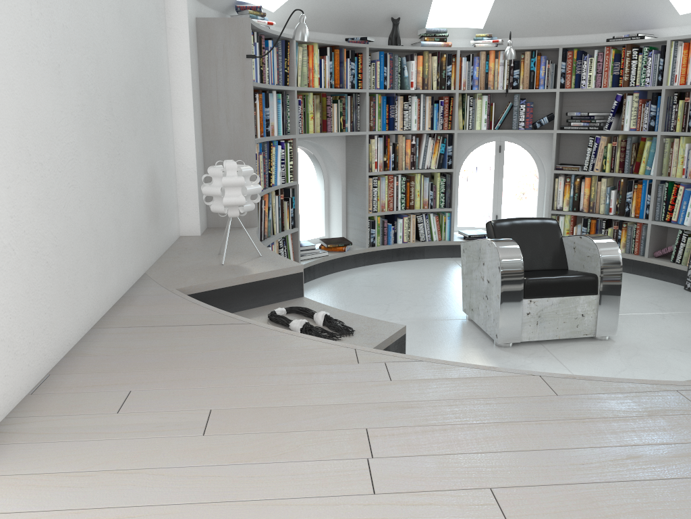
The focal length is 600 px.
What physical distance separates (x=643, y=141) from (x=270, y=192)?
130 inches

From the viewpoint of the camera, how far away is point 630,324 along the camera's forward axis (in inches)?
164

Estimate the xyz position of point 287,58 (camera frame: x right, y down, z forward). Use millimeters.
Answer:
(-456, -1446, 4732)

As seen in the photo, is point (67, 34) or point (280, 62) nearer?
point (67, 34)

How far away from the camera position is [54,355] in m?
1.87

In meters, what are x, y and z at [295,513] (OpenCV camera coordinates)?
(-0.10, 0.53, 1.17)

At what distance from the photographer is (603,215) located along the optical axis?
557cm

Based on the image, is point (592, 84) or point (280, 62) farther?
point (592, 84)

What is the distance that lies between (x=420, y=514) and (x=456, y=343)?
2.75 meters

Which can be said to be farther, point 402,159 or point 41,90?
point 402,159

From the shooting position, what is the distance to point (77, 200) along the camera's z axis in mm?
2085

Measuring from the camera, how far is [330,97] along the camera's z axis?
533cm

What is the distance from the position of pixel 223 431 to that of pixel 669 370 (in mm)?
2932

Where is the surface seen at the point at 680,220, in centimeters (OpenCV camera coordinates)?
(284, -18, 507)

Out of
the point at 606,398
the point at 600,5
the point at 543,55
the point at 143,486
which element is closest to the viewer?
the point at 143,486

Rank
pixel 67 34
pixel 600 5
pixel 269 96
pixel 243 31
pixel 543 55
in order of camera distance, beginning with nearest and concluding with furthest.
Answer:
pixel 67 34 < pixel 243 31 < pixel 269 96 < pixel 600 5 < pixel 543 55

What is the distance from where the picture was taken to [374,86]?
556 cm

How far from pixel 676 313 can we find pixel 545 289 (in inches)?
53.6

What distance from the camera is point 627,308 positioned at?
4.52 meters

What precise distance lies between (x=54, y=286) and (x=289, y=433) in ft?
3.09

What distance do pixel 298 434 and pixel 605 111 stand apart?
5253mm

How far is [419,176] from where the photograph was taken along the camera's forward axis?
19.3 ft

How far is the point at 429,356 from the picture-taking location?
3656 millimetres
